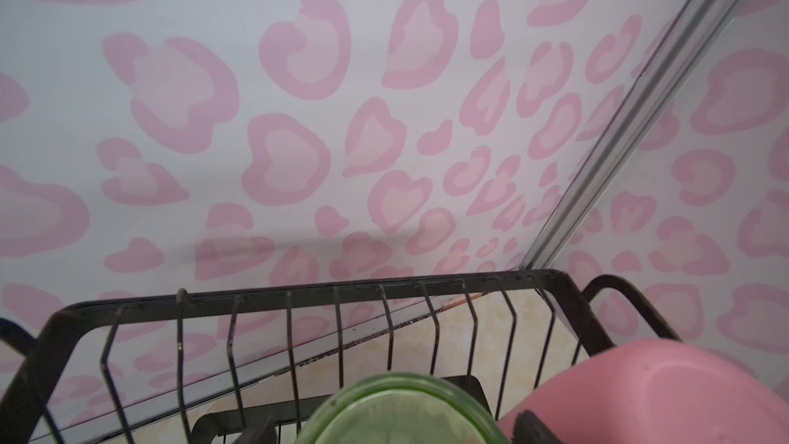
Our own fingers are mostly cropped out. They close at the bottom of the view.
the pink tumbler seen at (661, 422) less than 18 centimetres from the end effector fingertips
yes

